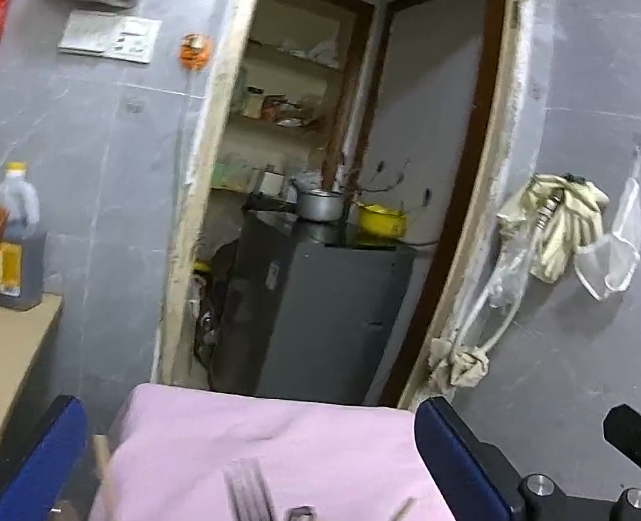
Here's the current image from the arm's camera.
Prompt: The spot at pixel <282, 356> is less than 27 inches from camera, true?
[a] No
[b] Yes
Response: [a] No

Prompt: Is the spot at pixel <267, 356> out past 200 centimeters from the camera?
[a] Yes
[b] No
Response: [b] No

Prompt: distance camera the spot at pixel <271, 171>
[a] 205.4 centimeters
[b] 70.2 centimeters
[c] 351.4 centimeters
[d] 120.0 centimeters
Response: [a] 205.4 centimeters

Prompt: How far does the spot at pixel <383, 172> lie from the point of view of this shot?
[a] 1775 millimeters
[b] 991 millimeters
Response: [a] 1775 millimeters

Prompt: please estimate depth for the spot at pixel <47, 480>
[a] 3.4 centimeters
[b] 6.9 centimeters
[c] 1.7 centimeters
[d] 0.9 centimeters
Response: [b] 6.9 centimeters

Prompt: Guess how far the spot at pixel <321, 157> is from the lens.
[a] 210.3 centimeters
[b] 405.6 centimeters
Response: [a] 210.3 centimeters

